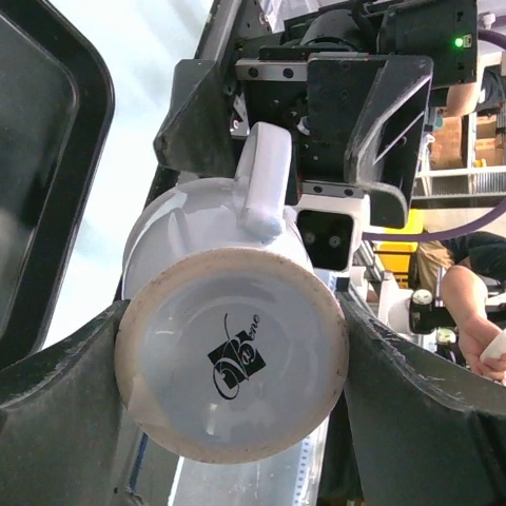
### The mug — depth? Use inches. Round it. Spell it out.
five inches

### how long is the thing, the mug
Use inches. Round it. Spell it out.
four inches

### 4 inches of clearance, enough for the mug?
yes

